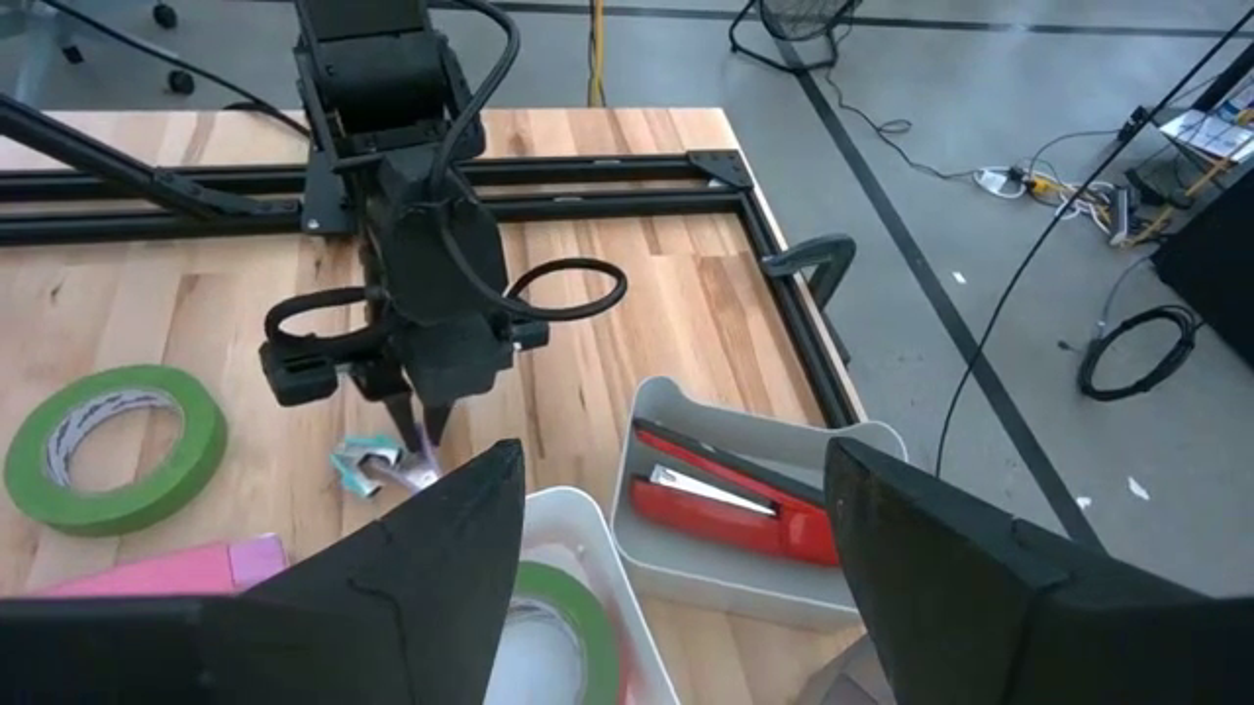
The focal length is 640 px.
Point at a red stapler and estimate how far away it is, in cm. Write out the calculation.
Pixel: (708, 492)
Edge pixels: (717, 540), (747, 461)
Size in pixels = sqrt((747 - 717)**2 + (540 - 461)**2) = 85 px
Actual size ~ 5.9 cm
Depth = focal length * actual size / size in pixels = 640 * 5.9 / 85 = 44.4 cm
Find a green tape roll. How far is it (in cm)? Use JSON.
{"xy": [110, 512], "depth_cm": 40.0}
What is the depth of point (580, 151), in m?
0.695
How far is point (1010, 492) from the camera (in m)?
1.518
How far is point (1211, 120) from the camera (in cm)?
235.0
